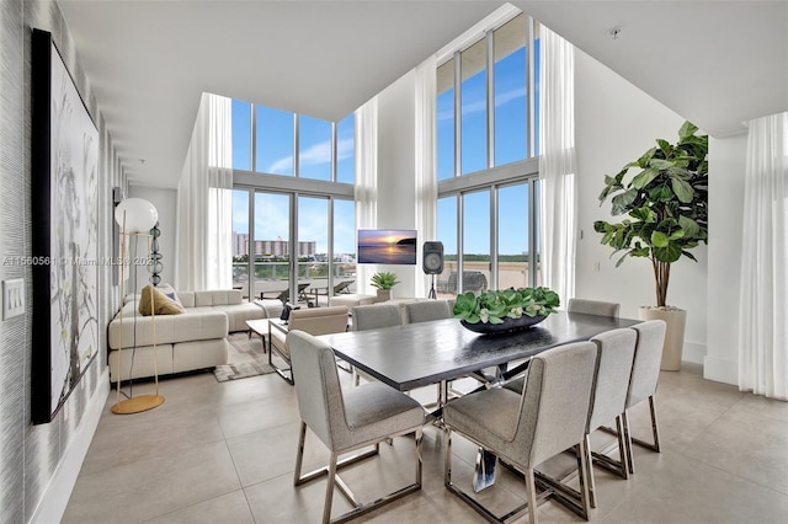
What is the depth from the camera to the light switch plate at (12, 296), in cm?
120.4
